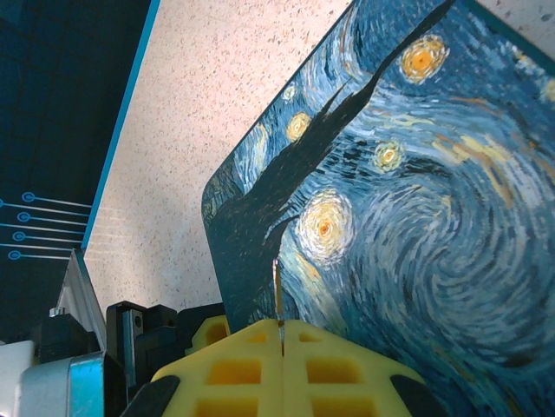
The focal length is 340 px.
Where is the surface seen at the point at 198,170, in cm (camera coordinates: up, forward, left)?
(4.0, 32.8, 7.8)

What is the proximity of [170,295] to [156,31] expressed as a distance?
1.228 feet

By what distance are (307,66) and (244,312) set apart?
0.312 feet

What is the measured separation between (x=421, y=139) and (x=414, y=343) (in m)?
0.051

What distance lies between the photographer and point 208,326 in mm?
164

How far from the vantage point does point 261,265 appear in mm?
127

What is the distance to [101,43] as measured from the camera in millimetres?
536

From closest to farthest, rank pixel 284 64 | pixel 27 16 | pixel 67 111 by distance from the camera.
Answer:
pixel 284 64, pixel 27 16, pixel 67 111

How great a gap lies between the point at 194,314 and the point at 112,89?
1.758 ft

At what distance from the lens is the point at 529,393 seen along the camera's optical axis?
6.5 centimetres

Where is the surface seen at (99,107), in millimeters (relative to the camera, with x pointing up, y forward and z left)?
(177, 569, 303)

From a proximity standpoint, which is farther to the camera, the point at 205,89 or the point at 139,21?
the point at 139,21

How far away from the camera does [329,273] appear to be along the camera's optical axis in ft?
0.339

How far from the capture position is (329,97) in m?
0.113

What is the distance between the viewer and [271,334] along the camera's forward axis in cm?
8.1

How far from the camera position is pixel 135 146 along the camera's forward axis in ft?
1.535
